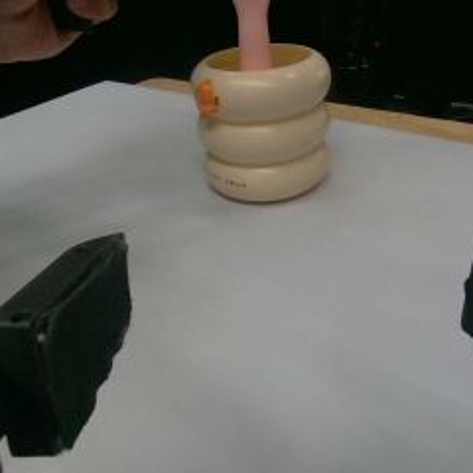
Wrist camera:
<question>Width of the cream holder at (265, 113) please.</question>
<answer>Approx. 3.7 inches</answer>
